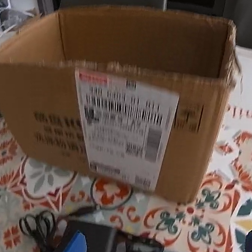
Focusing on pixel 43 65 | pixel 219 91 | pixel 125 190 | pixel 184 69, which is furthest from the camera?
pixel 184 69

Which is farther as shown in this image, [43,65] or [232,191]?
[232,191]

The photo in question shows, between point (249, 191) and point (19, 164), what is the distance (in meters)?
0.31

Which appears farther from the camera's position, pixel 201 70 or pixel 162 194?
pixel 201 70

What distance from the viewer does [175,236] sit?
21.3 centimetres

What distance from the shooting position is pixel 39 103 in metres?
0.20

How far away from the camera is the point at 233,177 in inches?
10.04

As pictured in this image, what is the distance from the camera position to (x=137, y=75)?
0.14 m

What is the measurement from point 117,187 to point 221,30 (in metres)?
0.22

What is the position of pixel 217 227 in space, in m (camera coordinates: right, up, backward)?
(0.095, -0.106, -0.213)

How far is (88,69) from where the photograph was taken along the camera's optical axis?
0.15m

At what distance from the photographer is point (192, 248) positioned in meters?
0.20

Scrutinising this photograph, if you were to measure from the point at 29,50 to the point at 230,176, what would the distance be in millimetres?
300

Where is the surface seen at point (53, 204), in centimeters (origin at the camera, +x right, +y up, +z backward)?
(-8.8, -8.9, -25.4)

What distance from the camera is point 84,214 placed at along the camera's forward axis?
23.9 centimetres

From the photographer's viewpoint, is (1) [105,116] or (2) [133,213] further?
(2) [133,213]

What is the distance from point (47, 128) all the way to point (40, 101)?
0.04m

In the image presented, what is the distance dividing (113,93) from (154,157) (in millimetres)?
68

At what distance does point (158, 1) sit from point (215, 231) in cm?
58.0

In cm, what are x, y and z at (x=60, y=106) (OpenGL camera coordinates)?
(-5.7, 1.8, -19.5)

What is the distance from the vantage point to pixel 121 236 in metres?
0.21

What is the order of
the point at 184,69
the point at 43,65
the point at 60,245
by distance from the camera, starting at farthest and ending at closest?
1. the point at 184,69
2. the point at 43,65
3. the point at 60,245

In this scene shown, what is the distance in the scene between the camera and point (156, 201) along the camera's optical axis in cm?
24.4
